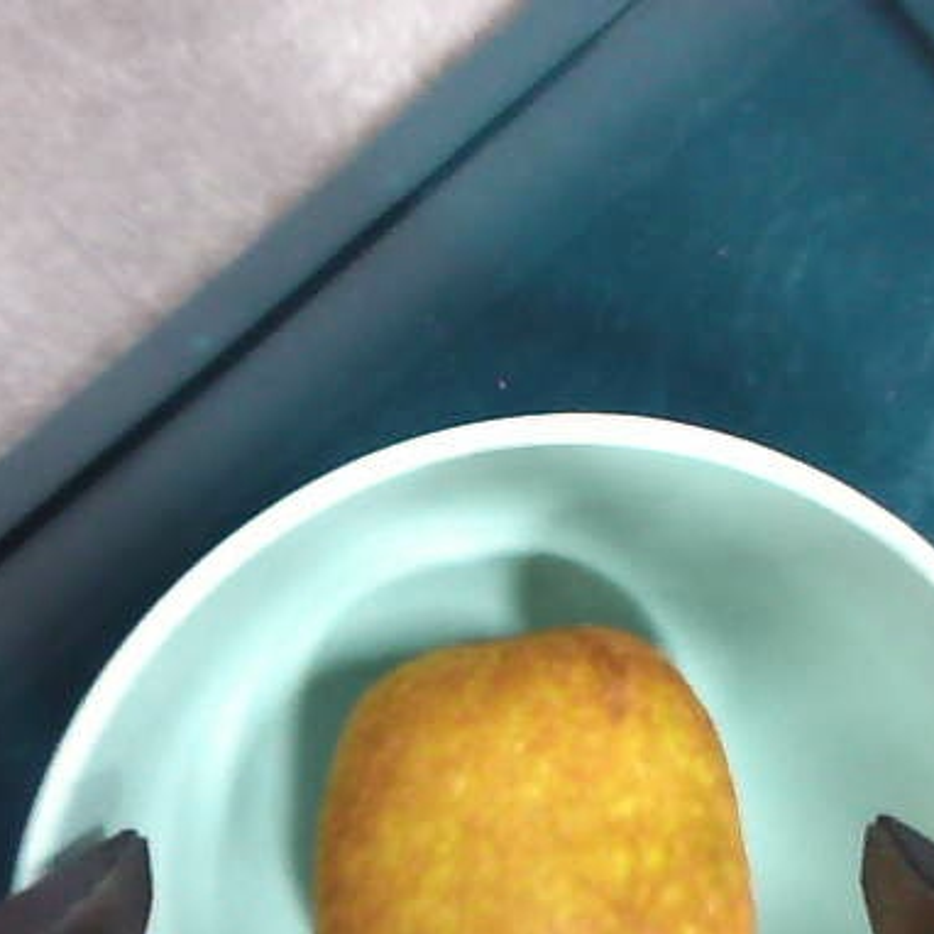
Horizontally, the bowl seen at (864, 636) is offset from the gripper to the right.
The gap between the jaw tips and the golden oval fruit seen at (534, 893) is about 0.9 cm.
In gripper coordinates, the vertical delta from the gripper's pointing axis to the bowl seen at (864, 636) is 1.3 cm up.
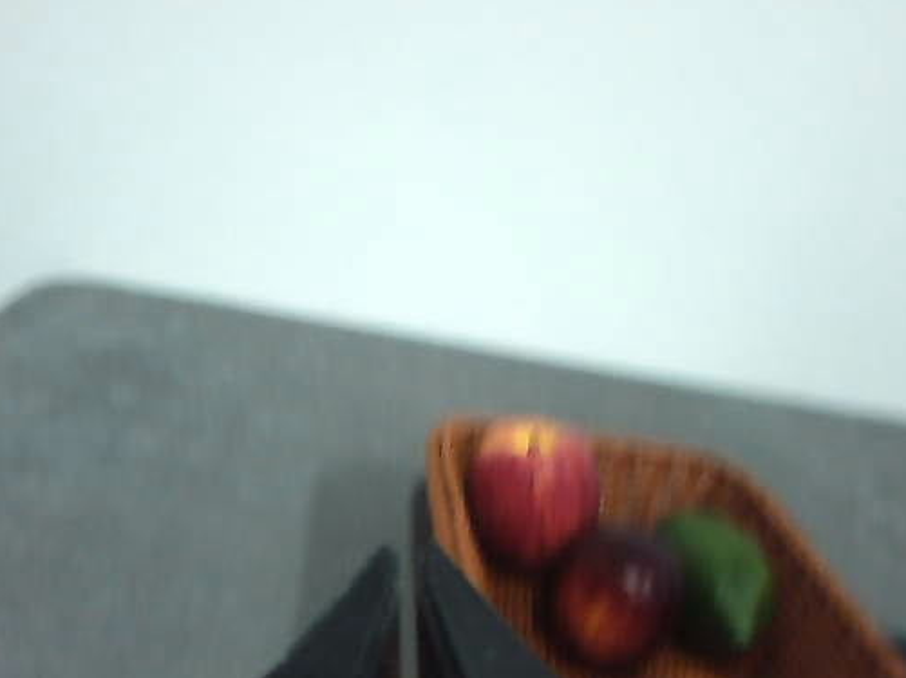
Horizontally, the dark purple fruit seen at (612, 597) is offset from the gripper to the right.
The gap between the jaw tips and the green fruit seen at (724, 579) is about 31.0 cm.
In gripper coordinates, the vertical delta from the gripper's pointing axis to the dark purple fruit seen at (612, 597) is 14.8 cm down.
